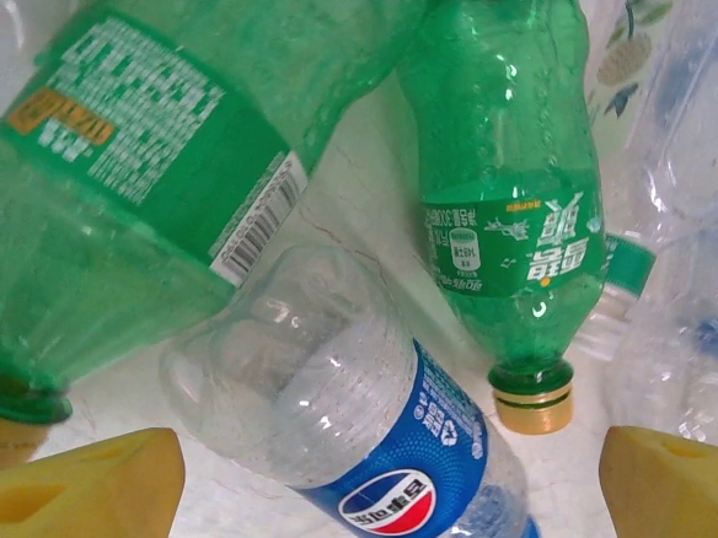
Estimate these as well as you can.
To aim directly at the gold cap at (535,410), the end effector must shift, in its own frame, down.
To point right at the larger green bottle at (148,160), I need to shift 4.5 centimetres left and 5.2 centimetres up.
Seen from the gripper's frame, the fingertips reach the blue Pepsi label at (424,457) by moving 1.0 centimetres right, 3.0 centimetres down and 2.7 centimetres forward.
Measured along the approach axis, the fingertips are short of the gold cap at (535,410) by 7.0 centimetres.
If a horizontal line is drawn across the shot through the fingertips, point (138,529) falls below it.
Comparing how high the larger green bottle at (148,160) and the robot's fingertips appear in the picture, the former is higher.
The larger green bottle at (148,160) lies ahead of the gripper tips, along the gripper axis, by 2.2 centimetres.
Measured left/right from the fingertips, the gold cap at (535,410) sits 5.5 centimetres right.
